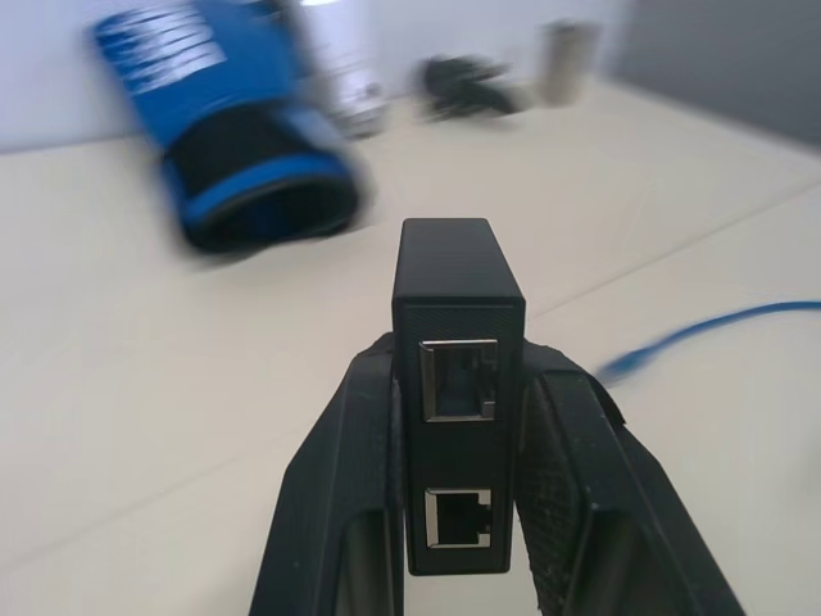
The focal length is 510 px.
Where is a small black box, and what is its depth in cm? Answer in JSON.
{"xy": [457, 295], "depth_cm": 7.2}
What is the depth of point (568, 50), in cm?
58.3
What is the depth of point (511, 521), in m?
0.082
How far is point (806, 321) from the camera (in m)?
0.333
